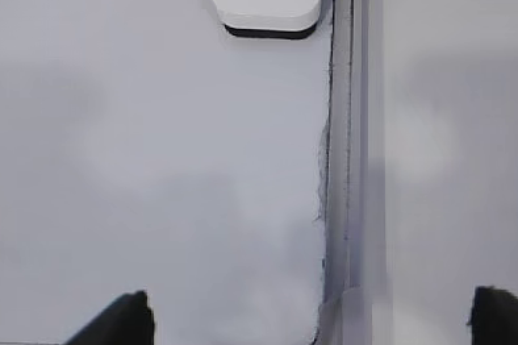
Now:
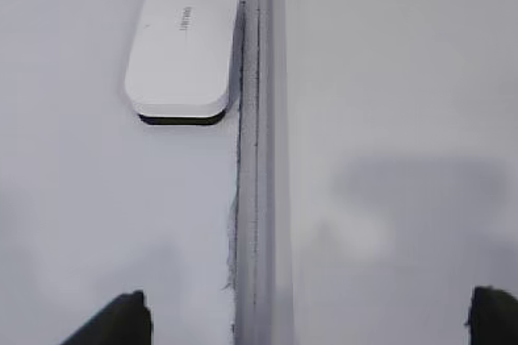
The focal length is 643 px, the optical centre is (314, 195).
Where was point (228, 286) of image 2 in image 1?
[318, 218]
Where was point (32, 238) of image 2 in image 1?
[118, 158]
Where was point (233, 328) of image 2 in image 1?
[323, 263]
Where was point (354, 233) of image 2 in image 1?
[454, 165]
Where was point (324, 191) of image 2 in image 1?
[421, 117]
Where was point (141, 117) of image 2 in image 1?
[227, 28]
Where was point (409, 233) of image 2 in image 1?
[515, 168]
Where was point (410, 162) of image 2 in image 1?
out of view
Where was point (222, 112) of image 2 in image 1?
[313, 26]
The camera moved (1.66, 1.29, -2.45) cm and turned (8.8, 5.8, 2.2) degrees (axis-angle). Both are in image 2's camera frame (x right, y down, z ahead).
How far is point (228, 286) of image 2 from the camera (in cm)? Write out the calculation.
In image 1: (318, 218)
Lens distortion: small
With the camera's turn undone = (318, 218) rotated by (-8.8, -5.8, -2.2) degrees = (255, 320)
Shift in y = 320 - 286 = 34 px
Pixels from centre = 320 - 195 = 125 px
Depth = (focal length · move down - pixels from centre · move ahead) / shift = (643 · 1.29 - 125 · (-2.45)) / 34 = (829.47 - (-306.25)) / 34 = 1135.72 / 34 = 33.4 cm
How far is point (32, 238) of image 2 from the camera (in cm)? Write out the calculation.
In image 1: (118, 158)
Lens distortion: small
With the camera's turn undone = (118, 158) rotated by (-8.8, -5.8, -2.2) degrees = (44, 267)
Shift in y = 267 - 238 = 29 px
Pixels from centre = 267 - 195 = 72 px
Depth = (focal length · move down - pixels from centre · move ahead) / shift = (643 · 1.29 - 72 · (-2.45)) / 29 = (829.47 - (-176.4)) / 29 = 1005.87 / 29 = 34.7 cm
